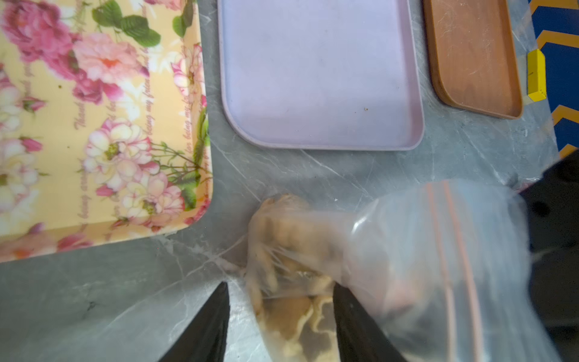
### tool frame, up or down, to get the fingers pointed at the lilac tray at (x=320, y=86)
up

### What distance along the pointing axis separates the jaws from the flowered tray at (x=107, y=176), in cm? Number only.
4.7

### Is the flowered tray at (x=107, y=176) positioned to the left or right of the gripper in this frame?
left

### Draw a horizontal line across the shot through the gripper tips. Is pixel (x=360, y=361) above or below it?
below

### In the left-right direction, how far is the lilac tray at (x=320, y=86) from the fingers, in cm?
right 3.5

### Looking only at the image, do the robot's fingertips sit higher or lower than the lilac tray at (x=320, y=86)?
lower

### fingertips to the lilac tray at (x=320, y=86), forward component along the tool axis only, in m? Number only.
0.145

